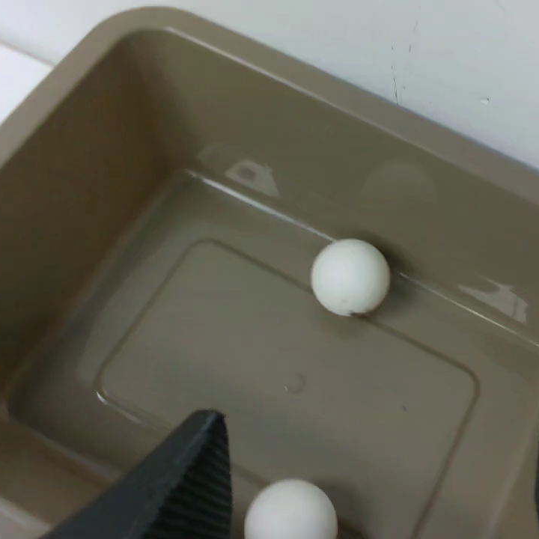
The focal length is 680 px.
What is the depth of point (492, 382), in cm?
36.1
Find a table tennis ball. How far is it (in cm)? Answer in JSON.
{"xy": [350, 266], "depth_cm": 33.8}
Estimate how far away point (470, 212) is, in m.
0.32
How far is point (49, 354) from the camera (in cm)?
34.2
